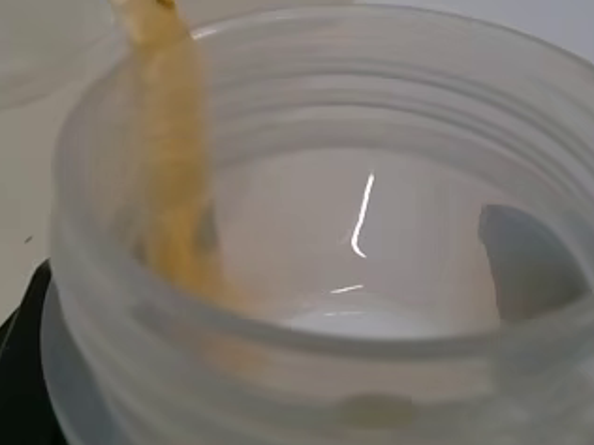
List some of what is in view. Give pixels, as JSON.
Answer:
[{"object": "thin orange stream", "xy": [162, 113]}]

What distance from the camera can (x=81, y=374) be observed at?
69 mm

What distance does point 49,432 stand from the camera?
6.5 centimetres

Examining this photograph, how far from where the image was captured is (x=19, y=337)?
0.071m

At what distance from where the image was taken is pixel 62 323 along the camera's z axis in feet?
0.233

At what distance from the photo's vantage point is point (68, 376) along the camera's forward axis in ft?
0.226
